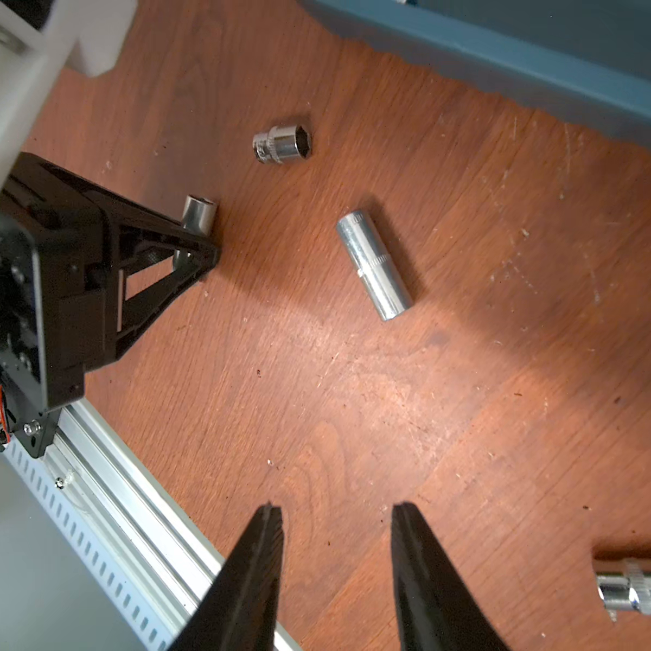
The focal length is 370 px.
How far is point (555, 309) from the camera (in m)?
0.145
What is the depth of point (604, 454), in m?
0.145
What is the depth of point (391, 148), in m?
0.162
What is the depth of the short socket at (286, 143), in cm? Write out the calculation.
Physical span ≈ 2.8 cm
Opposite edges: (253, 150), (311, 138)
Apparent span = √((311 - 253)² + (150 - 138)²) = 59 px
Distance from the camera = focal length · physical span / apparent span = 370 · 2.8 / 59 = 17.6 cm
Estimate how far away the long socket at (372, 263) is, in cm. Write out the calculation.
Physical span ≈ 4.7 cm
Opposite edges: (348, 213), (398, 314)
Apparent span = √((398 - 348)² + (314 - 213)²) = 113 px
Distance from the camera = focal length · physical span / apparent span = 370 · 4.7 / 113 = 15.4 cm
